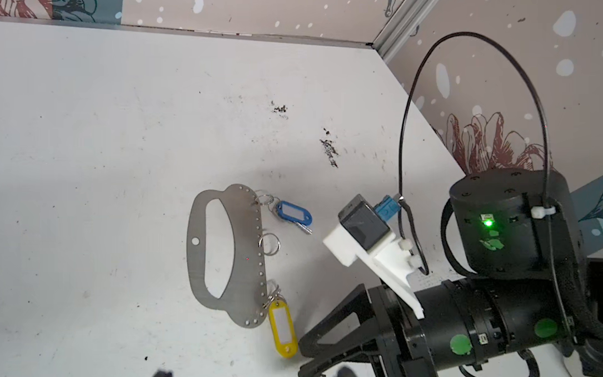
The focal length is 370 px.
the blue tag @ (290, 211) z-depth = 0.450 meters
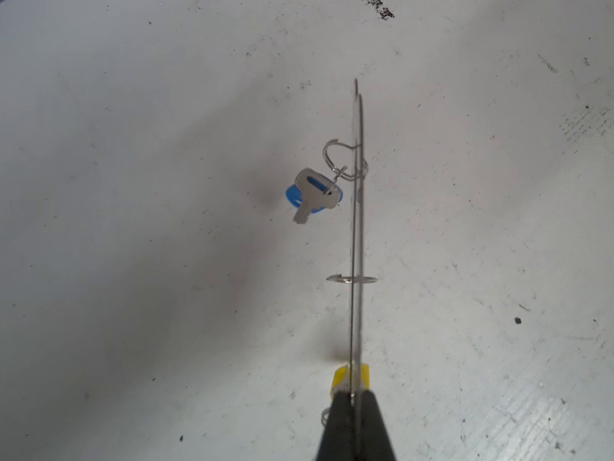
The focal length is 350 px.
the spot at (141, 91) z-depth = 0.307 meters
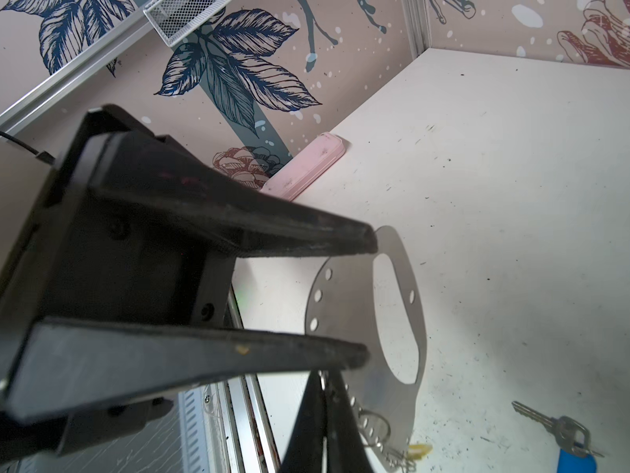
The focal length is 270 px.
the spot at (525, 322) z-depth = 0.278 meters
